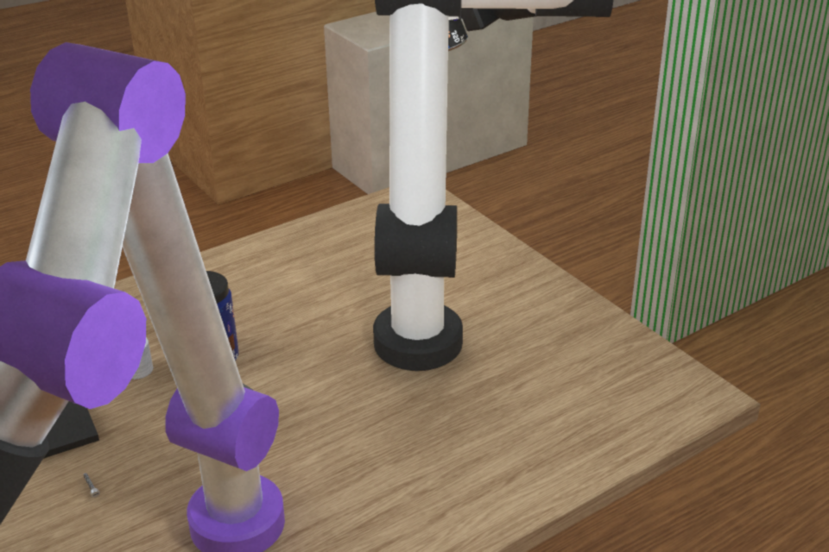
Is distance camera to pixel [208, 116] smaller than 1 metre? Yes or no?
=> no
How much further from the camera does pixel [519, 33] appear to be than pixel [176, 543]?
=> 1.93 metres
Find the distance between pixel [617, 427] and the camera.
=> 1.32 metres
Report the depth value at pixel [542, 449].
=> 1.29 metres
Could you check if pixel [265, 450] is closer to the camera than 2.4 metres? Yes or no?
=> yes
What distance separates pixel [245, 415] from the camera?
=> 1.06 metres
